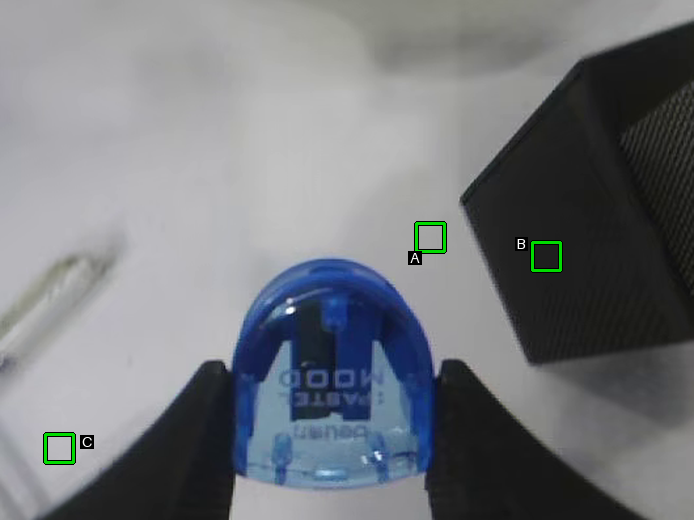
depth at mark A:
26.0 cm
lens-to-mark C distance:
23.2 cm
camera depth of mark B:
20.7 cm
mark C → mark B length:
18.2 cm
